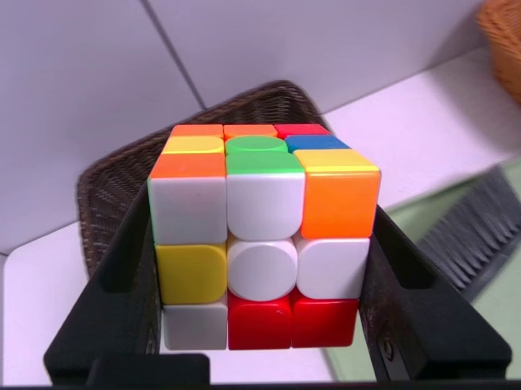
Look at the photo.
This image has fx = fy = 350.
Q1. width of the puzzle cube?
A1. 0.020 m

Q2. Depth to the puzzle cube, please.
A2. 0.097 m

